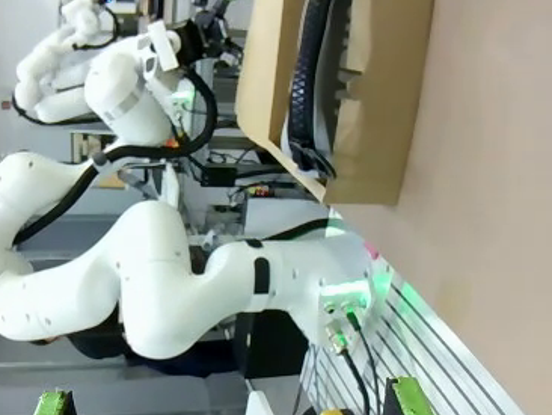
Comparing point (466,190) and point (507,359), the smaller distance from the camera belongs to point (507,359).
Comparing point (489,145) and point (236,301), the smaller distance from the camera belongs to point (489,145).
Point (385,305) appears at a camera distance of 32.8 in.
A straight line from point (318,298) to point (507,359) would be 18.5 in long.
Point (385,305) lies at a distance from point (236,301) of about 9.1 in.
